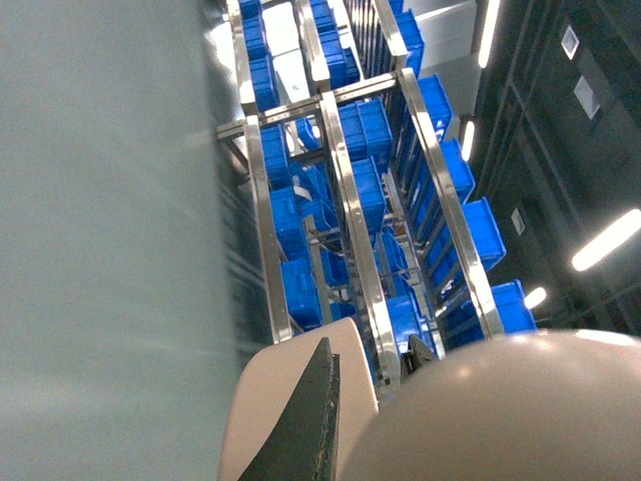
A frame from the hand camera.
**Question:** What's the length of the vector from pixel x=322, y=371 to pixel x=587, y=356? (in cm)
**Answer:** 5.1 centimeters

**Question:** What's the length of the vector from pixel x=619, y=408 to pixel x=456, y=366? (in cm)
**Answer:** 2.6 centimeters

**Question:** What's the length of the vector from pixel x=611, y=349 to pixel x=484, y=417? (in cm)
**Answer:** 2.5 centimeters

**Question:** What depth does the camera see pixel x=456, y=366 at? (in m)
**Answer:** 0.076 meters

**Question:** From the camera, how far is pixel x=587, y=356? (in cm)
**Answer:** 6.8 centimeters

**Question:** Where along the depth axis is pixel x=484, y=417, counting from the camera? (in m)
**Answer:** 0.065 meters

